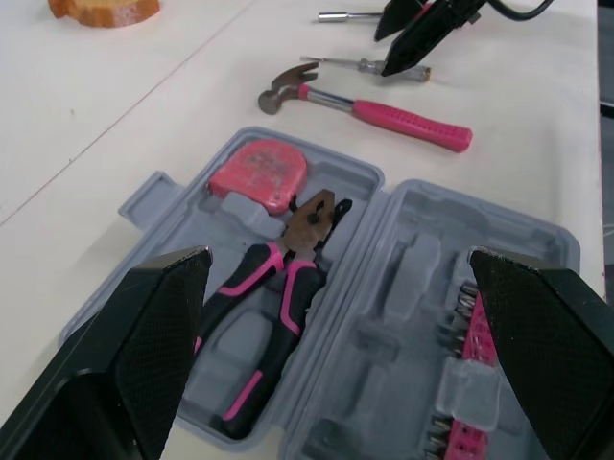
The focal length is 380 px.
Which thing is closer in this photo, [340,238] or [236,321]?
[236,321]

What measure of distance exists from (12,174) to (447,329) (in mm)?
328

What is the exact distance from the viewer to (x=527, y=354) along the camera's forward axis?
7.6cm

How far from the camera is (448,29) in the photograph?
0.303 m

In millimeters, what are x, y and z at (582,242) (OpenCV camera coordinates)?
(185, 11, 249)

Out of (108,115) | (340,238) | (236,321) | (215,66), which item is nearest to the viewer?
(236,321)

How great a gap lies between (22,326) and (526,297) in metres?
0.250

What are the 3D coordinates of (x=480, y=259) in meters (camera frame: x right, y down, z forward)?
(0.045, 0.008, 0.098)

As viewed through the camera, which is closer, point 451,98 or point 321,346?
point 321,346

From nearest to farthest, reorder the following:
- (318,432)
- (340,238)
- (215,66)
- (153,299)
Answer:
1. (153,299)
2. (318,432)
3. (340,238)
4. (215,66)

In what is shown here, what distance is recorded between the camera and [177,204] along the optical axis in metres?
0.245

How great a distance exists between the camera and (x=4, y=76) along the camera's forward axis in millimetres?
367

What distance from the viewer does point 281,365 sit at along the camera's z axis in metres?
0.189

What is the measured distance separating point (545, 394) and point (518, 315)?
0.63 inches

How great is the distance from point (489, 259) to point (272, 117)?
265 mm

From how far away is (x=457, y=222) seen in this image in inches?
9.71

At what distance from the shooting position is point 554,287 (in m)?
0.070

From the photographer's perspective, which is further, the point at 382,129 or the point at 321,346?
the point at 382,129

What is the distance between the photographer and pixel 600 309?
6.4 centimetres

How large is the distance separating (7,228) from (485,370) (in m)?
0.311

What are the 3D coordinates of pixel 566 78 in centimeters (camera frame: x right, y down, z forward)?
(26.0, -15.0, 37.3)

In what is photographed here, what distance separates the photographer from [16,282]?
0.227 metres

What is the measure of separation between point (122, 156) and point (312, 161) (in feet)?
0.499
